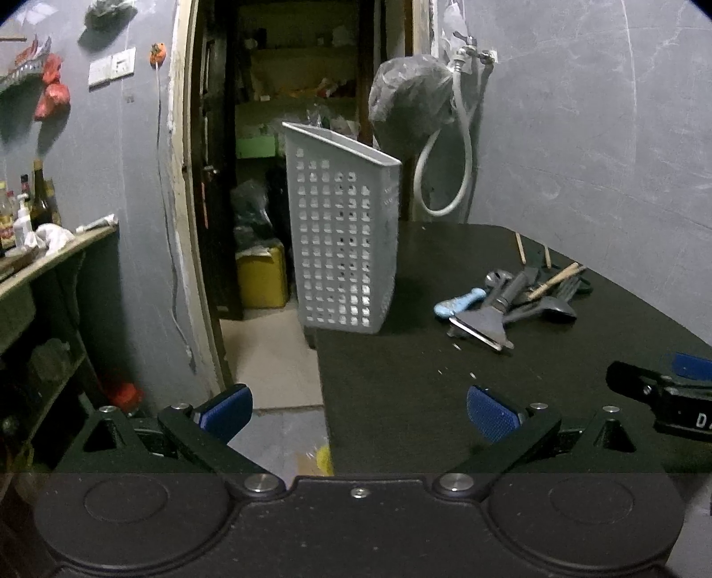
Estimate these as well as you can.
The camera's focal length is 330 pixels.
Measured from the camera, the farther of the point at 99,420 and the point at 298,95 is the point at 298,95.
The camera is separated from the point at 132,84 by 25.1 inches.
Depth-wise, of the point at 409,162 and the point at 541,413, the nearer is the point at 541,413.
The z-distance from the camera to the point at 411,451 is 6.7 inches.
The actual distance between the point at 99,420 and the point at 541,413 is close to 5.1 inches.
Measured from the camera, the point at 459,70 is 26.6 inches away.
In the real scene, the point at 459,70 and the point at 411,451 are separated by 34.8 inches, point to point.
